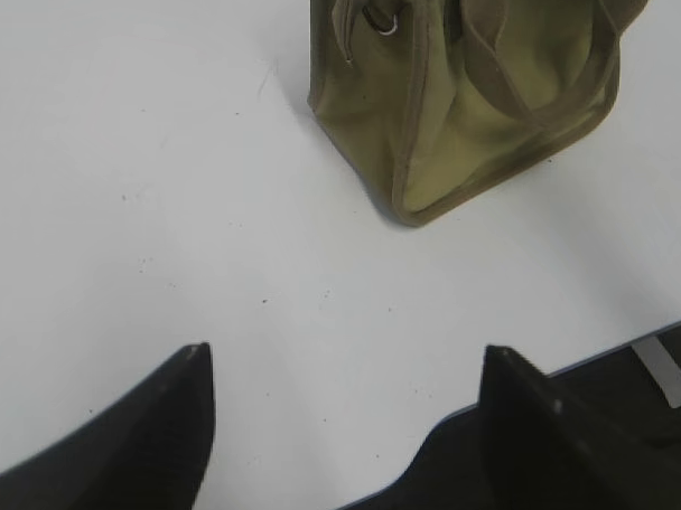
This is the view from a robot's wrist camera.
Operator: How far should I advance the hand so its fingertips are level with the bag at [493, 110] in centimeters? Just the number.
Robot: 28.3
Operator: Alignment to the bag, two components please: lateral and vertical. (in centimeters)
Robot: right by 10.4 / up by 1.8
